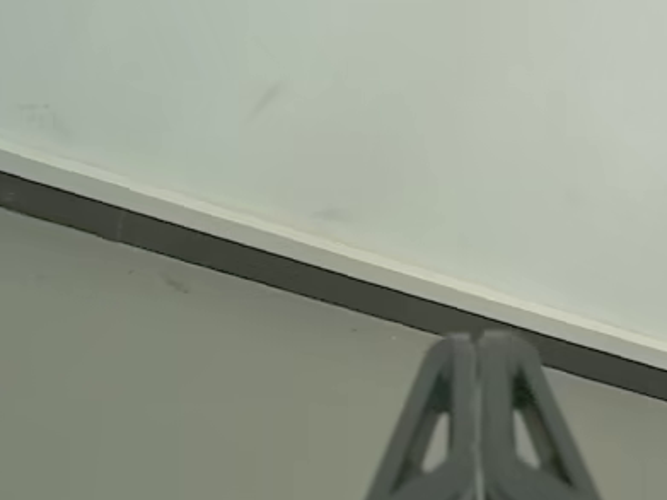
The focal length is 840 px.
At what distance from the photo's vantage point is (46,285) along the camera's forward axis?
767 millimetres

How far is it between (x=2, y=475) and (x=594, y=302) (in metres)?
0.53

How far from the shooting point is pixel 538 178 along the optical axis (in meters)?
0.73

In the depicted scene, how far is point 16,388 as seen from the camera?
0.67 m

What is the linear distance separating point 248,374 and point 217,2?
31.0 cm

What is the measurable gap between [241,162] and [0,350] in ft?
0.82

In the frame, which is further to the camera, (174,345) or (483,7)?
(174,345)

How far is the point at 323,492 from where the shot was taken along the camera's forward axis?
662 mm

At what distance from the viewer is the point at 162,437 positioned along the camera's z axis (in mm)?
668

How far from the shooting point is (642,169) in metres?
0.71

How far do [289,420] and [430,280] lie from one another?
19.4 cm

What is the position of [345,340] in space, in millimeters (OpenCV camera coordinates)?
(13, 88, 807)

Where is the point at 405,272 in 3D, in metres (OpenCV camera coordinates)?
(0.070, 0.022, 0.797)

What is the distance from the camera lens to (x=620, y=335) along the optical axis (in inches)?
31.54

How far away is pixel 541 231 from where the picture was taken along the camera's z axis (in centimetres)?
75.7

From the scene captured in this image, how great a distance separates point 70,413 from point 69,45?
0.30 metres

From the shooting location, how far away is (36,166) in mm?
787

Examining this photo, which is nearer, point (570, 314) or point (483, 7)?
point (483, 7)

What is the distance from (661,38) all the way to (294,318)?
0.41m

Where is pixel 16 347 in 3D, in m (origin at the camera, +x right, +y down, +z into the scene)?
(-0.251, 0.080, 0.706)
